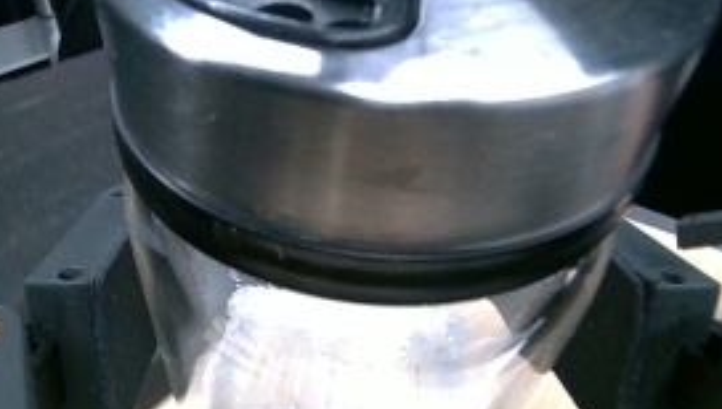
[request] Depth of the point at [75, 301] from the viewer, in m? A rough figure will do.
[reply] Roughly 0.07m from the viewpoint.
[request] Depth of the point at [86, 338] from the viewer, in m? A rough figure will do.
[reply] Roughly 0.07m from the viewpoint.
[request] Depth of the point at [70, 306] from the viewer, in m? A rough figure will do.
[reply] Roughly 0.07m from the viewpoint.
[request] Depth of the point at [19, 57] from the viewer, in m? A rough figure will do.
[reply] Roughly 1.70m from the viewpoint.
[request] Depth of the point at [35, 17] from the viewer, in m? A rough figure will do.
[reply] Roughly 1.71m from the viewpoint.
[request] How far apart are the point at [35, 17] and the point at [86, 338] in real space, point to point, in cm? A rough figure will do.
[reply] 202cm or so.
